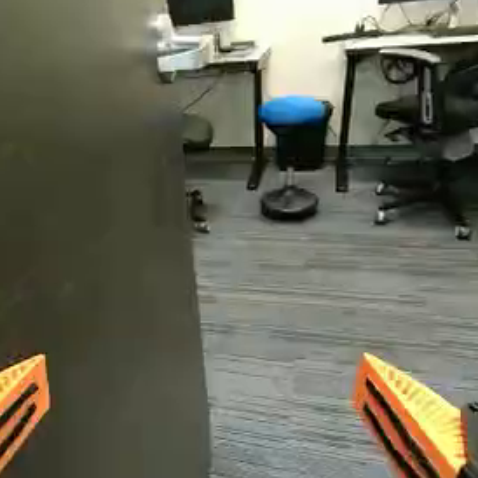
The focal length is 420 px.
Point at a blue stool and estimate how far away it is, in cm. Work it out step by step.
Pixel: (297, 119)
Opposite edges: (295, 96), (295, 220)
Size in the image = 220 - 96 = 124 px
Actual size ≈ 61.2 cm
Depth = focal length × actual size / size in the image = 420 × 61.2 / 124 = 207.3 cm
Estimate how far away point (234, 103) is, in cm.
297.4
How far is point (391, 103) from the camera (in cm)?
202.4
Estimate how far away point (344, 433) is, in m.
1.156
